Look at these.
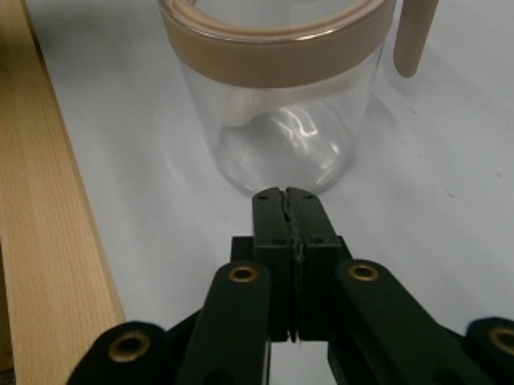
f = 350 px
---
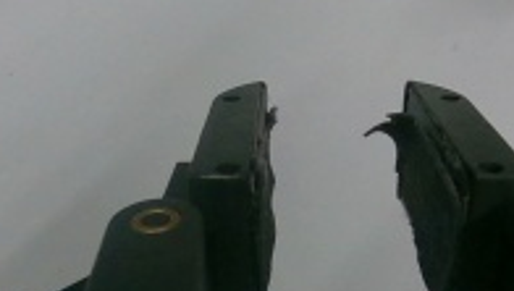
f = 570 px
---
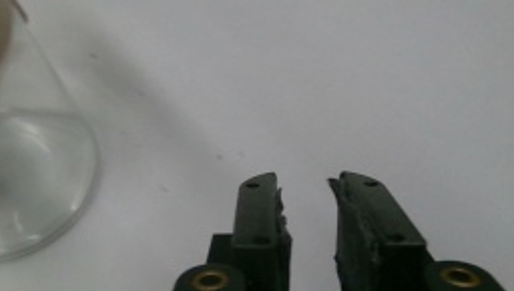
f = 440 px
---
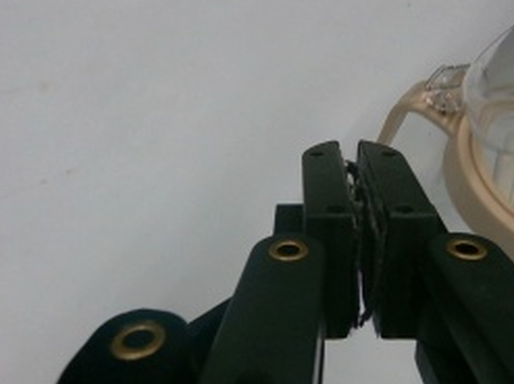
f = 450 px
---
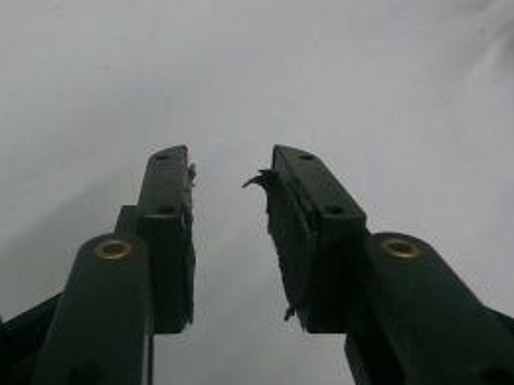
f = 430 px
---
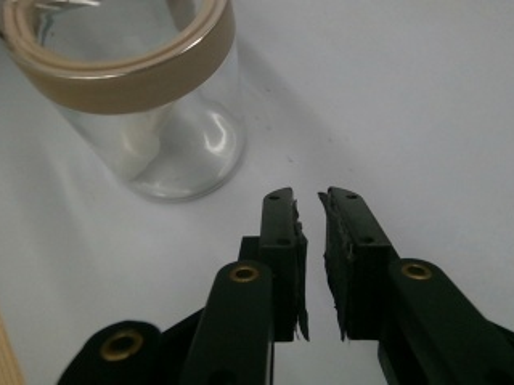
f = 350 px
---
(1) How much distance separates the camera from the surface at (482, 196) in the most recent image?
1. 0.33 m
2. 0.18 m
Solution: 2
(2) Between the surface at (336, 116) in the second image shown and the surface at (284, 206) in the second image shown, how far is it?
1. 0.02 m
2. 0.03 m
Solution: 2
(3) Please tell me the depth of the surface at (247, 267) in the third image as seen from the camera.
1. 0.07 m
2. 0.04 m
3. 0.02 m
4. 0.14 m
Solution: 1
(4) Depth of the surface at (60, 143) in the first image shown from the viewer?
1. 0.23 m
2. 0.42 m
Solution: 1
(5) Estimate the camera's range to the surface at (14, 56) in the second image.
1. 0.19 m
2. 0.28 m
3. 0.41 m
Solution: 1
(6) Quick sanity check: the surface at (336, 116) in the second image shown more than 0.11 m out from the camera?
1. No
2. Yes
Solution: 2
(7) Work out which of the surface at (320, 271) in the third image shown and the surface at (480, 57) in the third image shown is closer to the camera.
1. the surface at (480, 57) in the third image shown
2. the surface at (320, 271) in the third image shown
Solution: 2
